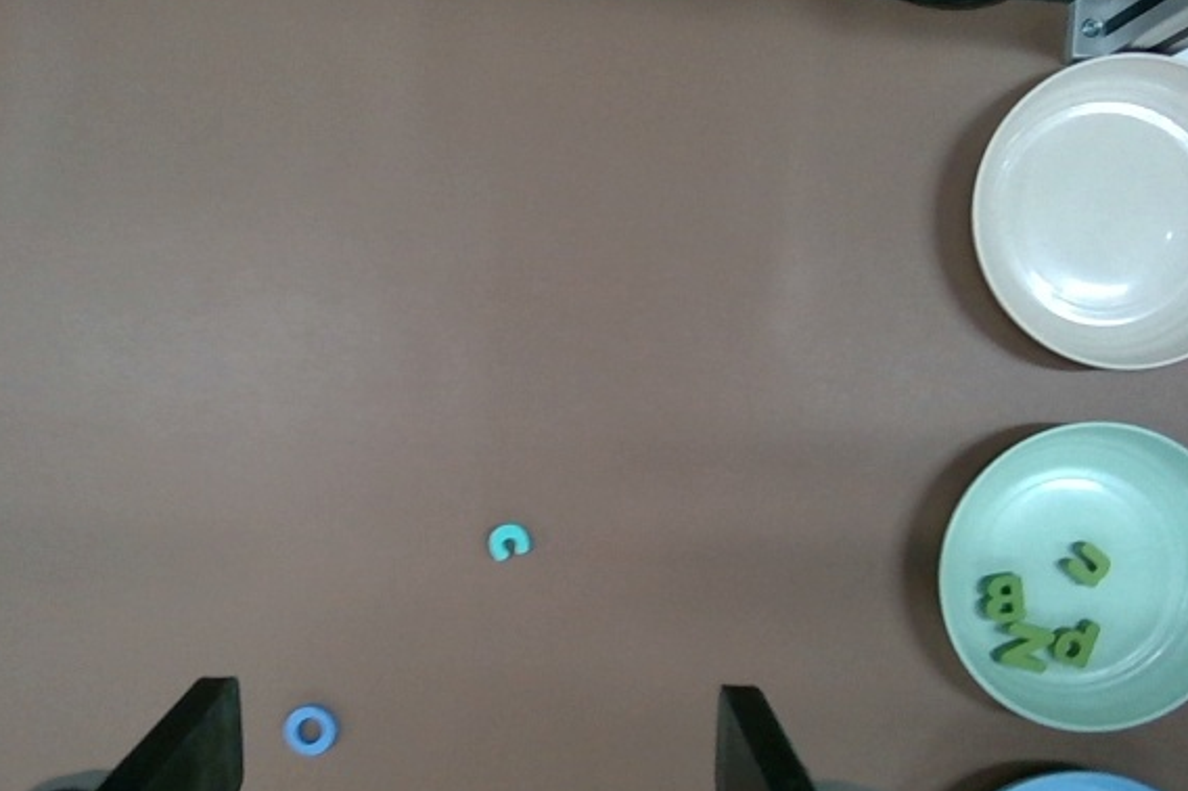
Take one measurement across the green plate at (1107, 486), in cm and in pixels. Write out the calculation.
True size ≈ 19.4 cm
Edges: (1066, 425), (1066, 727)
Apparent size = 727 - 425 = 302 px
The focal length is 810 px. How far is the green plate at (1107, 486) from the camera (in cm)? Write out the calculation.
Distance from the camera = focal length × true size / apparent size = 810 × 19.4 / 302 = 52.0 cm
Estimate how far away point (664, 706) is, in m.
0.539
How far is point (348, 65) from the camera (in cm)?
53.0
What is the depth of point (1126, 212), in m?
0.528
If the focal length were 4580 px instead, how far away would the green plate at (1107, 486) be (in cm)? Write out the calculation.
Distance from the camera = focal length × true size / apparent size = 4580 × 19.4 / 302 = 294.2 cm
